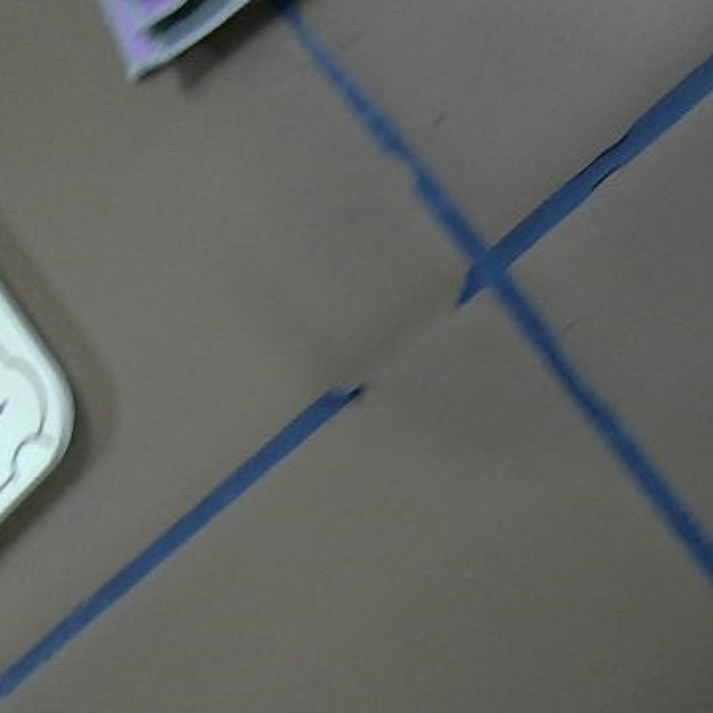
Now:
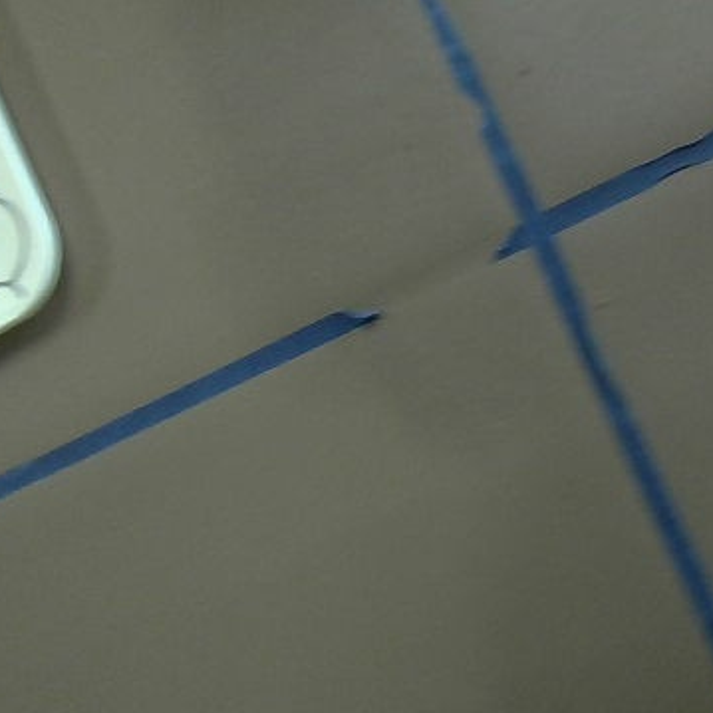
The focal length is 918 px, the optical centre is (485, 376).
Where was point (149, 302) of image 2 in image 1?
[159, 424]
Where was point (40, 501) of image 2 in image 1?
[108, 632]
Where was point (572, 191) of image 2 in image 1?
[514, 221]
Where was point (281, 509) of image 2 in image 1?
[318, 595]
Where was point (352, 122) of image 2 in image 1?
[296, 209]
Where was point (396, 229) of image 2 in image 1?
[359, 300]
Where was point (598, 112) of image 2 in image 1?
[519, 137]
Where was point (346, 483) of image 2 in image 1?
[371, 557]
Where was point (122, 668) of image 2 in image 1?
out of view
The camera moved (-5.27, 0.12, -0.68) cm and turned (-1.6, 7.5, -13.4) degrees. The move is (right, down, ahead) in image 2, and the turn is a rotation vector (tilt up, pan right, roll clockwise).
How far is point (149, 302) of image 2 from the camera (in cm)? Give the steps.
Same point in image 1: (159, 424)
Lens distortion: small
Without the rotation = (159, 424) rotated by (1.6, -7.5, 13.4) degrees = (18, 305)
Parallax in x = 18 − 149 = -131 px
Pixels from centre = 18 − 485 = -467 px
Depth = (focal length × move right − pixels from centre × move ahead) / parallax = (918 × (-5.27) − (-467) × (-0.68)) / (-131) = (-4837.86 − 317.56) / (-131) = -5155.42 / (-131) = 39.4 cm
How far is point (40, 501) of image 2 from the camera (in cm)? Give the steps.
Same point in image 1: (108, 632)
Lens distortion: small
Without the rotation = (108, 632) rotated by (1.6, -7.5, 13.4) degrees = (-88, 507)
Parallax in x = -88 − 40 = -128 px
Pixels from centre = -88 − 485 = -573 px
Depth = (focal length × move right − pixels from centre × move ahead) / parallax = (918 × (-5.27) − (-573) × (-0.68)) / (-128) = (-4837.86 − 389.64) / (-128) = -5227.5 / (-128) = 40.8 cm
